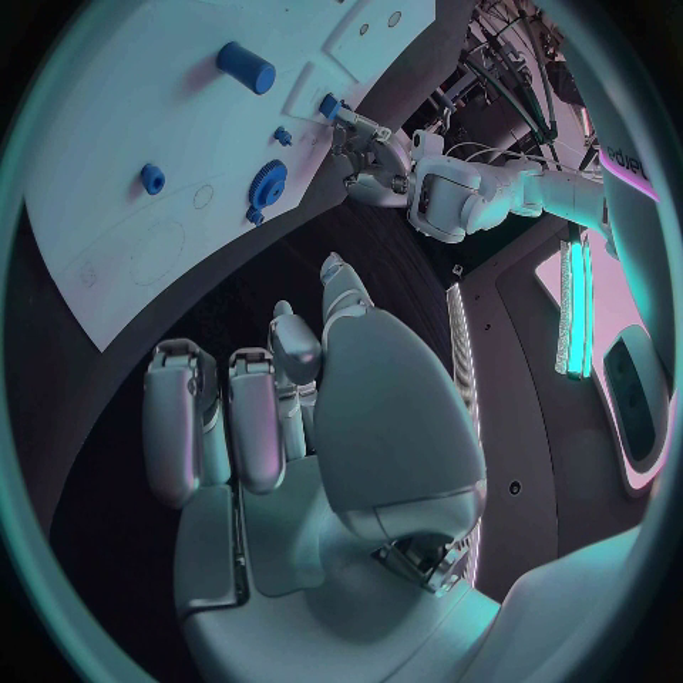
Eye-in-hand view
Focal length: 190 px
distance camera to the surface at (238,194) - 19.2 centimetres
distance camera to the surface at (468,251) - 272.1 centimetres
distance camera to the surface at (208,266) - 25.8 centimetres
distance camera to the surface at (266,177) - 20.1 centimetres
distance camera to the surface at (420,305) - 178.7 centimetres
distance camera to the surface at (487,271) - 267.1 centimetres
